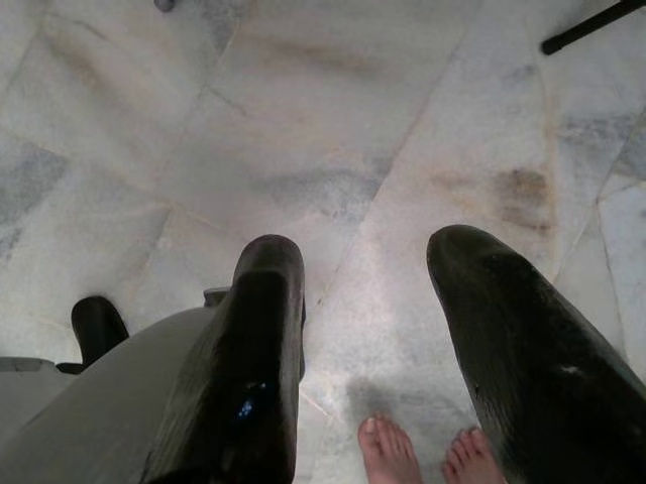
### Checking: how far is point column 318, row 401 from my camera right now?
Looks like 63.4 cm.

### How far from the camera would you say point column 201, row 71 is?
Depth: 64.0 cm.

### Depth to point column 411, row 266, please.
Roughly 64.2 cm.

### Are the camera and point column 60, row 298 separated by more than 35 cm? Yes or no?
yes

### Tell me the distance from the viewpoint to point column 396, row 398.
Looks like 63.7 cm.

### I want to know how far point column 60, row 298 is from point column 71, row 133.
It comes to 26.0 cm.

